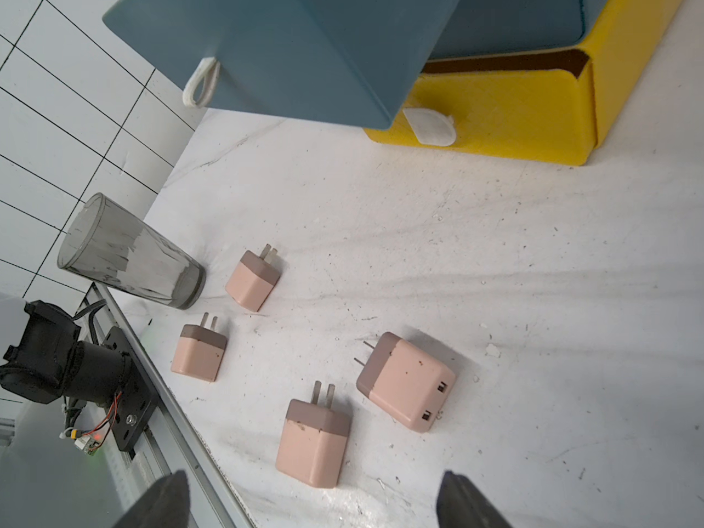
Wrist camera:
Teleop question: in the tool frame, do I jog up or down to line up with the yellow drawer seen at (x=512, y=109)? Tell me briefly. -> You'd move up.
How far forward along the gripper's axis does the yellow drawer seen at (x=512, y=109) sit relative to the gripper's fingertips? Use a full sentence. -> Only counting the approach direction, the yellow drawer seen at (x=512, y=109) is forward of the fingertip plane by 17.2 cm.
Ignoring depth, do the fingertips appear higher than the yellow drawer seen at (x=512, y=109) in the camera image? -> No.
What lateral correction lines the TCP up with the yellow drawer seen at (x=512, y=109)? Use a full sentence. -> Compared with the fingertips, the yellow drawer seen at (x=512, y=109) sits off to the side by 11.4 cm to the right.
